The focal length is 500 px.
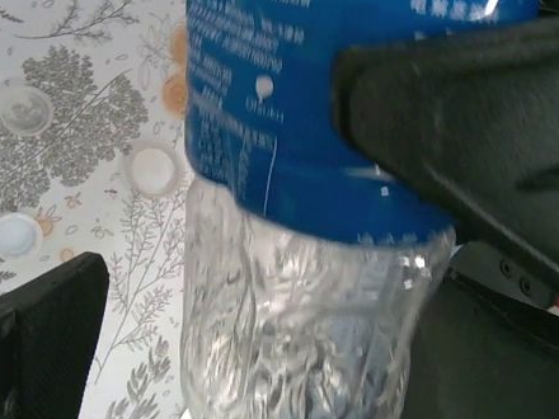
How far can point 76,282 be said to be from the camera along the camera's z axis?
0.124m

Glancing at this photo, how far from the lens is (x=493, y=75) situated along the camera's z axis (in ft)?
0.220

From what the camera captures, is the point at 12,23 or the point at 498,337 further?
the point at 12,23

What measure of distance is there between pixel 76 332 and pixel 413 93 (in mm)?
101

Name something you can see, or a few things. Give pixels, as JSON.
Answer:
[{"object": "blue-label bottle", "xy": [282, 125]}]

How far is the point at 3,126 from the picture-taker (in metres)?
0.313

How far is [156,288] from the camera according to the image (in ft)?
1.212

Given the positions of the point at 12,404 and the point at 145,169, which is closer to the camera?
the point at 12,404

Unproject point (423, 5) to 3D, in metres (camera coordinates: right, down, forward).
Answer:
(0.022, -0.031, 0.077)

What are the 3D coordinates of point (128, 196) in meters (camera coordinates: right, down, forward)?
(-0.110, -0.010, 0.359)

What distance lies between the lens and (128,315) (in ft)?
1.172

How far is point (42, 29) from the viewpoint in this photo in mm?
328

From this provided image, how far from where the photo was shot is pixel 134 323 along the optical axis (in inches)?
14.13

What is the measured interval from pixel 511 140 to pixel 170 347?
13.40 inches

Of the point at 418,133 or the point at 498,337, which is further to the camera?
the point at 498,337

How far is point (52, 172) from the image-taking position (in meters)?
0.330

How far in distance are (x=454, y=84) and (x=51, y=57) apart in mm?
332
